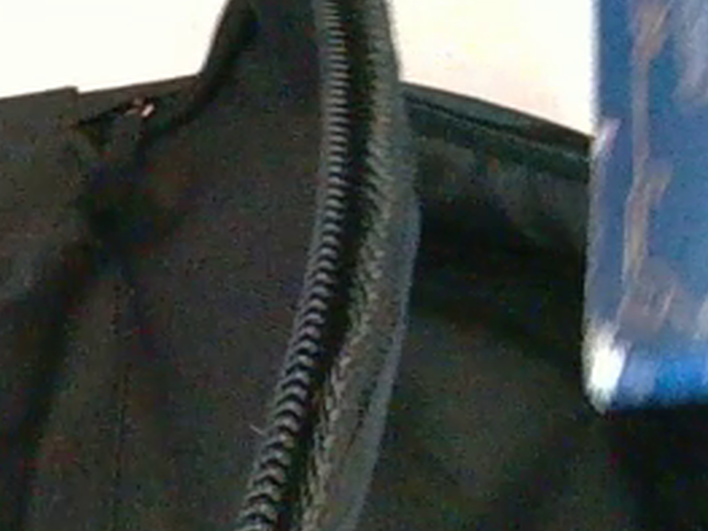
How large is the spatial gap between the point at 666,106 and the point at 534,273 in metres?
0.108

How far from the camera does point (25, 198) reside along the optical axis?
312mm

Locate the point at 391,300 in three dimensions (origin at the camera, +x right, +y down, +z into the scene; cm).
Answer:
(0.3, 0.3, 10.2)

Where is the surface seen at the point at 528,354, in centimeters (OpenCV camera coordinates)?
(4.7, 2.4, 29.6)

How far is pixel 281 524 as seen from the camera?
0.090 metres

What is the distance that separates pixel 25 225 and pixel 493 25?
21.9cm

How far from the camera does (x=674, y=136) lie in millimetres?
201

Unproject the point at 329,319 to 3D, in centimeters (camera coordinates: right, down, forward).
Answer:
(-0.3, 0.5, 10.0)

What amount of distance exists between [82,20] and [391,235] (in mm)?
401

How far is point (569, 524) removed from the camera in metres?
0.269

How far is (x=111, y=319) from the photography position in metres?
0.305

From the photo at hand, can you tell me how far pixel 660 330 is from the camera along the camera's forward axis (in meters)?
0.185

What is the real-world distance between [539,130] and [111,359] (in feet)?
0.458

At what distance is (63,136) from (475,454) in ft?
0.517

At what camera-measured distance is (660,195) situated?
197 mm

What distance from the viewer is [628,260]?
196mm

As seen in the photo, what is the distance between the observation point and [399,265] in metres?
0.104
